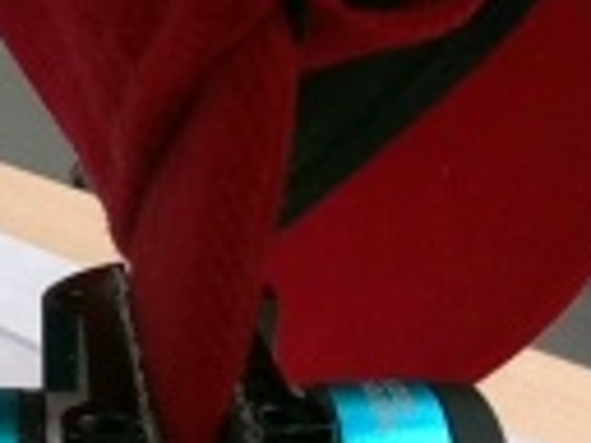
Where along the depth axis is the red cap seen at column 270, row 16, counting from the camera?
I'd say 7.7 cm.
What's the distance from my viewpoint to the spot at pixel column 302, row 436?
That's 8.1 cm.
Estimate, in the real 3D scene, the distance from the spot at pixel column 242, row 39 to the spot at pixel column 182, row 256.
Around 1.8 cm.
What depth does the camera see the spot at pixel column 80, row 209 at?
The depth is 46.8 cm.
